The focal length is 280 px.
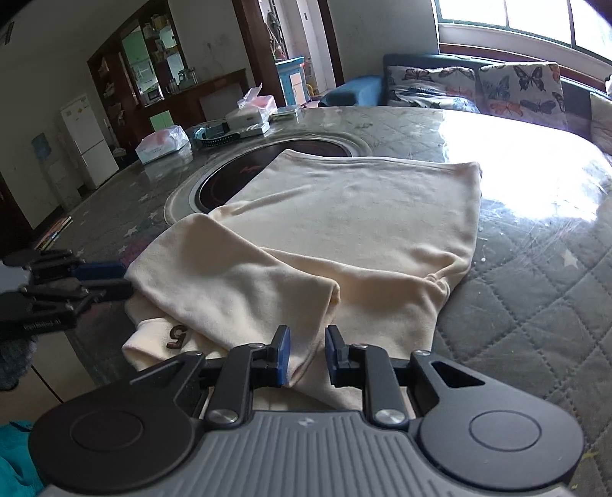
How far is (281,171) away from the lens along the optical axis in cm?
37.6

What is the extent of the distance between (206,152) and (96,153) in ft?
13.748

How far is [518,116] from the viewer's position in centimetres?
122.4

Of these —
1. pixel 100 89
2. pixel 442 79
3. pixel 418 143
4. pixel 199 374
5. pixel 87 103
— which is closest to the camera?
pixel 199 374

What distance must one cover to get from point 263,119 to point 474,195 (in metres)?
0.498

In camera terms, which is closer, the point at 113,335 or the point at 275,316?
the point at 275,316

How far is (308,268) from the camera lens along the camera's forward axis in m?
0.217

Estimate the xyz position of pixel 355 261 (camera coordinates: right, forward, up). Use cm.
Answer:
(3.9, 22.1, 0.3)

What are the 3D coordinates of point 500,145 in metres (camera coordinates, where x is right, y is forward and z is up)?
(0.306, 0.341, 0.189)

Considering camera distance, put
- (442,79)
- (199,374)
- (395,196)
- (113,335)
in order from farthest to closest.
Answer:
(442,79), (395,196), (113,335), (199,374)

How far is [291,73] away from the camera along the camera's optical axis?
9.711 ft

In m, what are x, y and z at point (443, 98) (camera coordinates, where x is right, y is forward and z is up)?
(0.843, 1.377, 1.025)

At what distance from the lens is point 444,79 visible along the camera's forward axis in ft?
4.587

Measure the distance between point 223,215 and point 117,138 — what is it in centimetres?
505.8

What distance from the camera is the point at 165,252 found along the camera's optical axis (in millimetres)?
239

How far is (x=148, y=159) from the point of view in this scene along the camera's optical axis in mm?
643

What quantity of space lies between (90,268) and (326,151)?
0.363 meters

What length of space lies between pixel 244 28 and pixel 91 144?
9.502 feet

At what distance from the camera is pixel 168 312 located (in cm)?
20.3

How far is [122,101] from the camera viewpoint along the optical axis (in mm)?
3162

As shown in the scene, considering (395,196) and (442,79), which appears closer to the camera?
(395,196)

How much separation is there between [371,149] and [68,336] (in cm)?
47.9

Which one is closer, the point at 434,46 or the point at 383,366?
the point at 383,366
